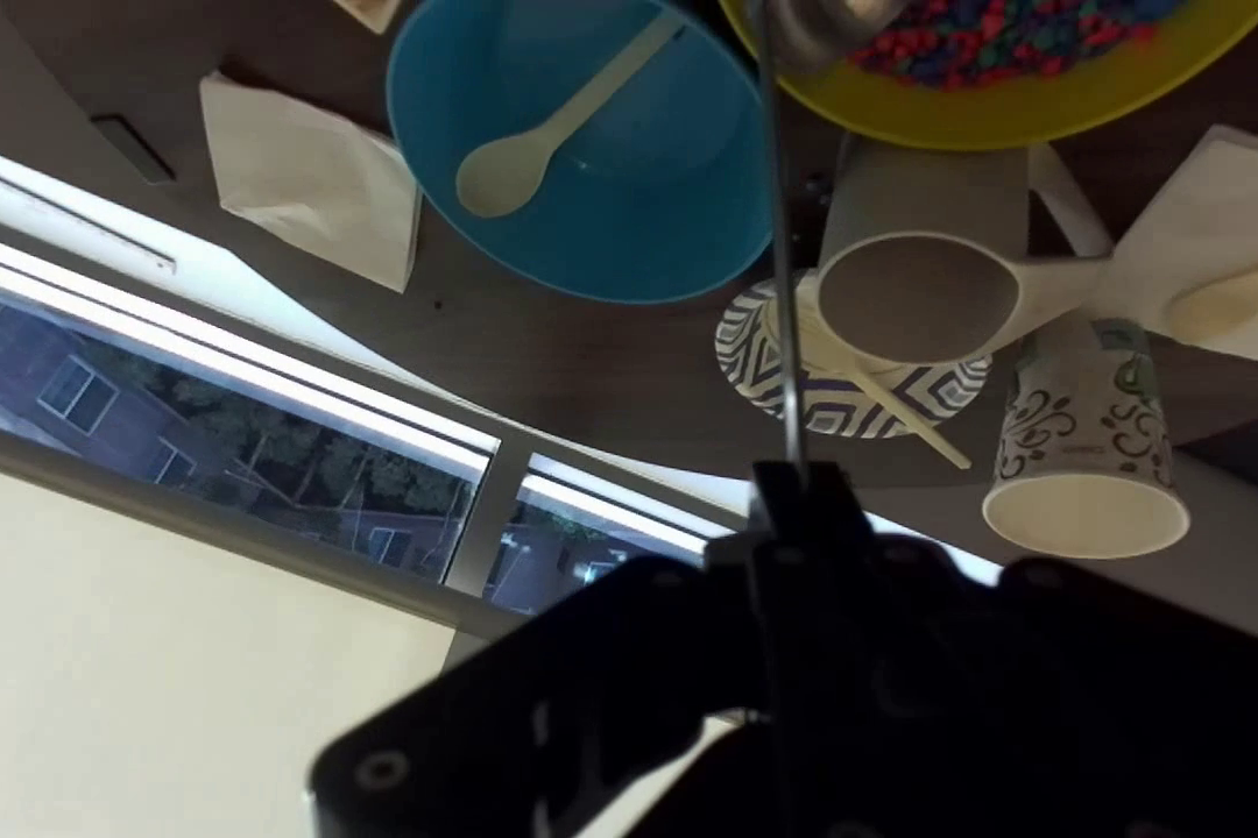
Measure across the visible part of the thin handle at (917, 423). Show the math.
Actual size ≈ 9.2 cm
Opposite edges: (851, 370), (971, 466)
Size in the image = sqrt((971 - 851)^2 + (466 - 370)^2) = 154 px
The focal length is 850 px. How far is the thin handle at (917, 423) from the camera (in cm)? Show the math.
Distance = focal length * actual size / size in the image = 850 * 9.2 / 154 = 50.8 cm
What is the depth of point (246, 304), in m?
1.041
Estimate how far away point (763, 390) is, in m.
0.532
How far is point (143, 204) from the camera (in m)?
0.924
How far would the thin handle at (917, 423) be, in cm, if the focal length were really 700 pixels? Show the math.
Distance = focal length * actual size / size in the image = 700 * 9.2 / 154 = 41.8 cm
